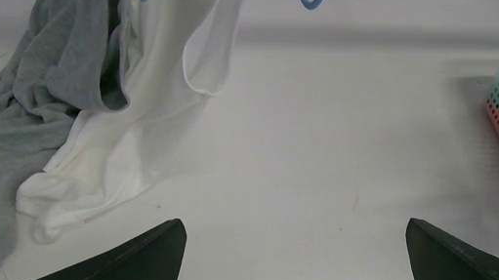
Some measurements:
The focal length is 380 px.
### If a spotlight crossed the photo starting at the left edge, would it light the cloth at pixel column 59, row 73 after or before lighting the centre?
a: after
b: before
b

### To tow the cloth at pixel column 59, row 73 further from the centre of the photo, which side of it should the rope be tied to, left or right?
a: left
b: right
a

